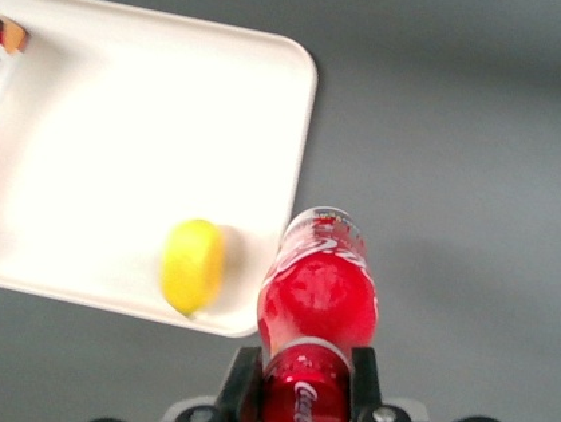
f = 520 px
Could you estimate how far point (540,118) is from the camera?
43.3 cm
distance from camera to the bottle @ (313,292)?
18.2 cm
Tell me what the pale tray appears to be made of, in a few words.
Probably plastic
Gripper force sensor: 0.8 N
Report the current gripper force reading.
The gripper force sensor reads 0.8 N.
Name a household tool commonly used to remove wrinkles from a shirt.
A clothes iron
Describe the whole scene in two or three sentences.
A gripper at the bottom of the view is holding a red bottle with white lettering over a plain grey surface. To the left is a pale tray with a yellow, lemon-like item near its edge. Part of another small object with orange and red on it shows at the far left.
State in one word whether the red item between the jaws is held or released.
Held
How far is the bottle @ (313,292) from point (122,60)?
37.2 cm
